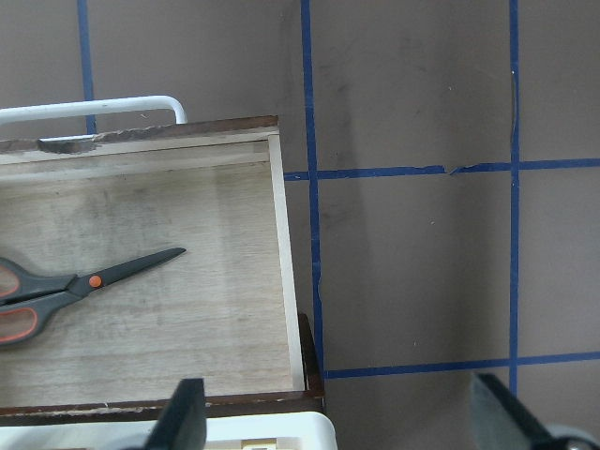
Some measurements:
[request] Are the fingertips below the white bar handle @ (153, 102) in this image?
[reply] yes
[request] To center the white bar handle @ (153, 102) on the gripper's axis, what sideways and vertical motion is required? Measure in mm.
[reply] left: 134 millimetres, then up: 138 millimetres
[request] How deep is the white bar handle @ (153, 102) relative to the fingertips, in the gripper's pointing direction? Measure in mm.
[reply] approx. 206 millimetres
